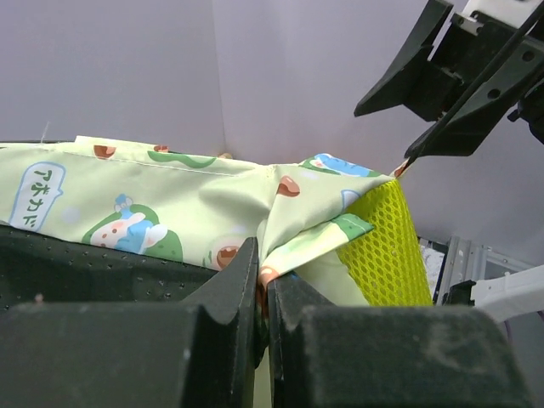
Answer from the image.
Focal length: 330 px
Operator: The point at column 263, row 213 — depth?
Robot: 14.5 centimetres or so.
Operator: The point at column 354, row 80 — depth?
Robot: 73.1 centimetres or so.
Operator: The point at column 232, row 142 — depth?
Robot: 111.2 centimetres or so.
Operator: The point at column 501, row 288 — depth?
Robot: 56.0 centimetres or so.
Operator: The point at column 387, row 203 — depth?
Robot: 17.4 centimetres or so.
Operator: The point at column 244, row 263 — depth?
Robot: 11.0 centimetres or so.
